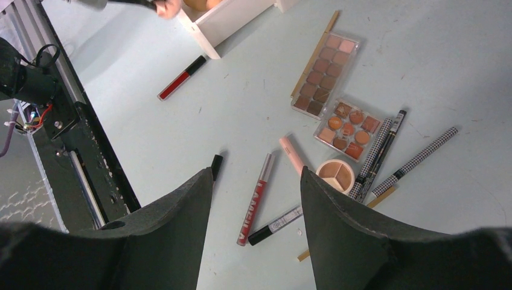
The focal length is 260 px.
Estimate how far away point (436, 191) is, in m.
0.32
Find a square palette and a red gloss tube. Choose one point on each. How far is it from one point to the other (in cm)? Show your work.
Square palette: pixel (347, 130), depth: about 35.5 cm
Red gloss tube: pixel (200, 61), depth: about 43.6 cm
Gap in the image plane: about 25.0 cm
Depth gap = 43.6 - 35.5 = 8.1 cm
Total distance = sqrt(gap in the image plane^2 + depth gap^2) = sqrt(25.0^2 + 8.1^2) = 26.3 cm
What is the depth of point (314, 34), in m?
0.40
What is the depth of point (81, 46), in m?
0.53
